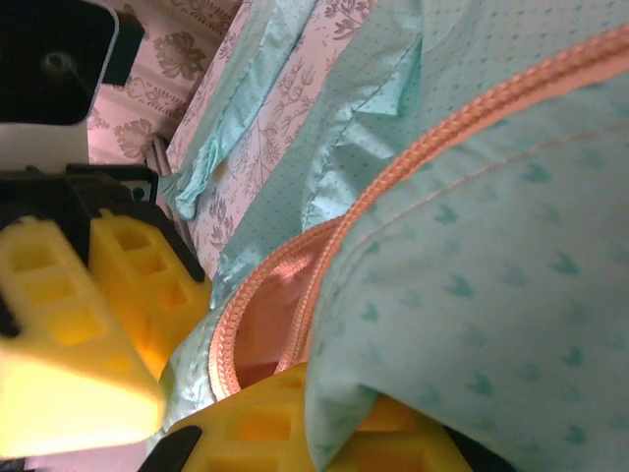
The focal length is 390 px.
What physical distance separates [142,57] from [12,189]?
19.54 inches

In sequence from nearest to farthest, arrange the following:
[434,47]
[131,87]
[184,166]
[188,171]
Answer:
[434,47] → [188,171] → [184,166] → [131,87]

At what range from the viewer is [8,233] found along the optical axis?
100 millimetres

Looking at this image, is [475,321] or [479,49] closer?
[475,321]

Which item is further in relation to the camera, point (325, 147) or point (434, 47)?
point (325, 147)

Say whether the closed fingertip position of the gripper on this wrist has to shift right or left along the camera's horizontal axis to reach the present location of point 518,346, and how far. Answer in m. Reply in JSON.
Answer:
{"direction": "right", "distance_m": 0.025}

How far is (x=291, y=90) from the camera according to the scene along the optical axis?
0.319m

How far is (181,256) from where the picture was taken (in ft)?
0.426

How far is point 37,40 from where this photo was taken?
103 millimetres

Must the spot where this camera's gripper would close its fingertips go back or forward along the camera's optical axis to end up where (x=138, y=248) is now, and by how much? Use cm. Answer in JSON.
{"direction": "forward", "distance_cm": 3.1}

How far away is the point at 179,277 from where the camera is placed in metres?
0.121

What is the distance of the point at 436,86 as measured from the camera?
181 millimetres

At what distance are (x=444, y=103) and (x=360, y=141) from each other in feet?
0.195

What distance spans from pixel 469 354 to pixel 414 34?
0.204 metres

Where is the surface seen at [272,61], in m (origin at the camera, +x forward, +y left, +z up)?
(0.341, 0.040, 0.155)

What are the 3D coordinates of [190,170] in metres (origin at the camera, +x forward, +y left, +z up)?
(0.384, 0.128, 0.065)

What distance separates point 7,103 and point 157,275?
0.216 ft

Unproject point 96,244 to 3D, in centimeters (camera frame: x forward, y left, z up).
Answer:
(12.1, 7.0, -0.3)

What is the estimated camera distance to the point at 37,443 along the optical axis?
0.273 feet

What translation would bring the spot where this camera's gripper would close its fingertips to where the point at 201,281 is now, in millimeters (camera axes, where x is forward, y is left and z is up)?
(33, 39, 20)

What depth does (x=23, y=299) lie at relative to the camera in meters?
0.088

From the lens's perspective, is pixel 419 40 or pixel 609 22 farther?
pixel 419 40

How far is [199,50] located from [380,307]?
0.595 meters

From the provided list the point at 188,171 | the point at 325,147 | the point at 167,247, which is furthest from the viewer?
the point at 188,171

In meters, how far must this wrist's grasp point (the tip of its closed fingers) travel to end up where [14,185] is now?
0.111

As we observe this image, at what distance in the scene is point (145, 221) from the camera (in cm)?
13.5

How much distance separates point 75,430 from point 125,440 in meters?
0.011
